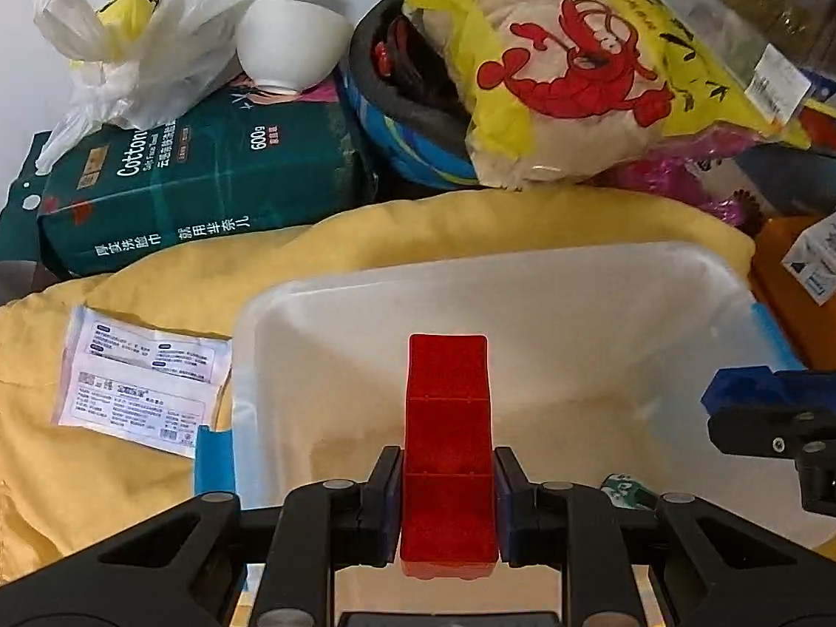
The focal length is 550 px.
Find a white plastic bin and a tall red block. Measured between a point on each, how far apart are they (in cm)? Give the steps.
White plastic bin: at (521, 285), depth ≈ 28.1 cm
Tall red block: at (449, 440), depth ≈ 14.2 cm
Difference across the image ≈ 6.5 cm
Depth difference = 28.1 − 14.2 = 13.9 cm
Total distance = √(difference across the image² + depth difference²) = √(6.5² + 13.9²) = 15.3 cm
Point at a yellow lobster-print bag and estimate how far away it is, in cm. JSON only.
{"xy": [596, 68], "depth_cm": 32.1}
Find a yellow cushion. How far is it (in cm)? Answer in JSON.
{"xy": [99, 461], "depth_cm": 29.7}
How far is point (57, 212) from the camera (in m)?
0.33
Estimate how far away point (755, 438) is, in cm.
16.7
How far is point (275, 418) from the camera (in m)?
0.23
